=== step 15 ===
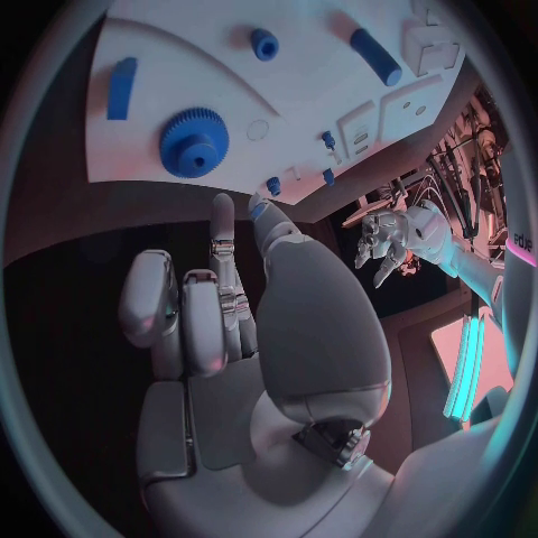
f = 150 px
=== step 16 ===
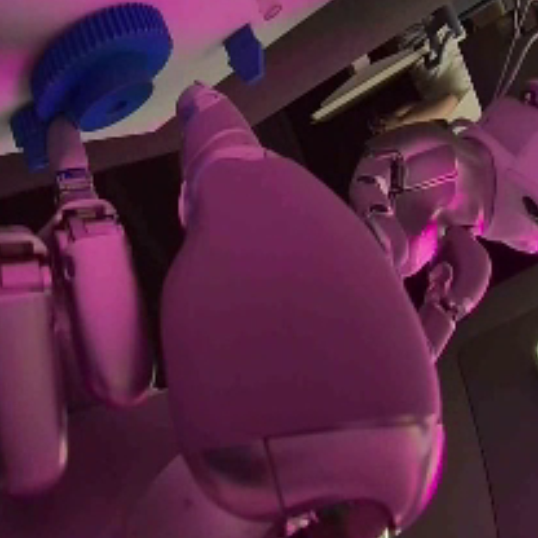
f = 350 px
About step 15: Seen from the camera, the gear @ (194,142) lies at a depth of 9.1cm.
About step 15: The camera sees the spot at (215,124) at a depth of 9.3cm.
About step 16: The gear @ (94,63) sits 10.0cm from the camera.
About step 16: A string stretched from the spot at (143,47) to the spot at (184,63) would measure 7.7cm.
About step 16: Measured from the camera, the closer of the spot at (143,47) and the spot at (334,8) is the spot at (143,47).
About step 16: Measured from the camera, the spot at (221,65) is 22.3cm away.
